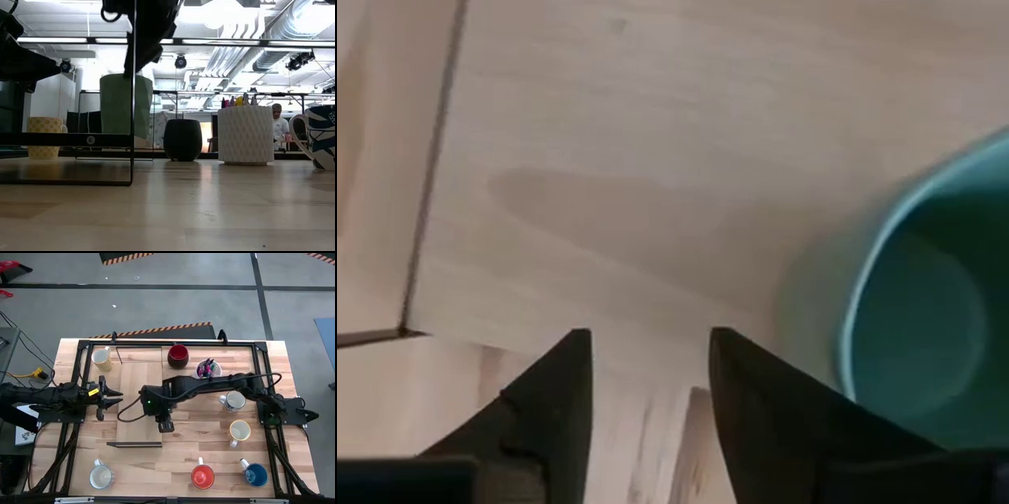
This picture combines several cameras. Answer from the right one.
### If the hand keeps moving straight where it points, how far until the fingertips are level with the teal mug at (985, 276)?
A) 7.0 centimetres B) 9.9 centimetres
A)

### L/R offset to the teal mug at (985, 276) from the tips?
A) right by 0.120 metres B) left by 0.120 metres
A)

